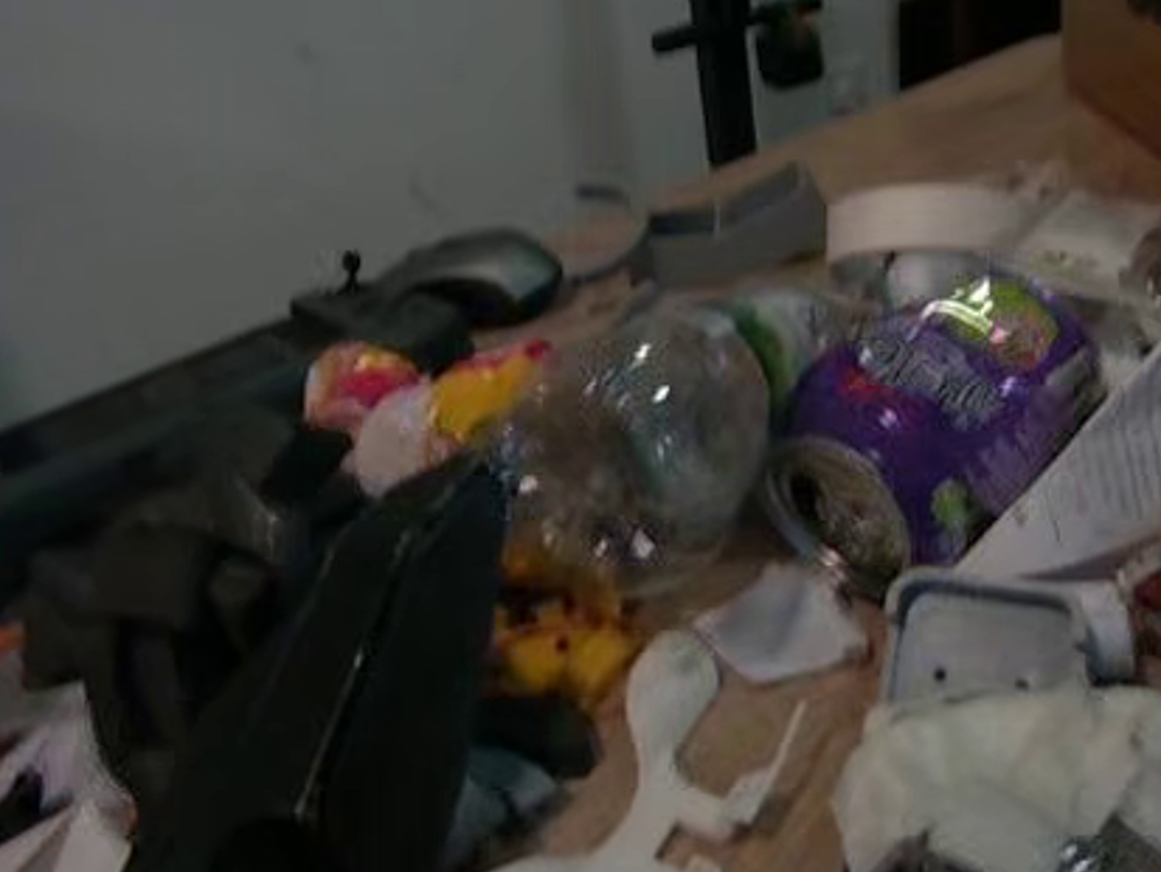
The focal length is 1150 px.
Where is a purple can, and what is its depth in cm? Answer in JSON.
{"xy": [929, 420], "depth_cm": 30.8}
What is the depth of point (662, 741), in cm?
27.0
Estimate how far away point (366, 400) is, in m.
0.333
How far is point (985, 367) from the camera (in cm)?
32.3
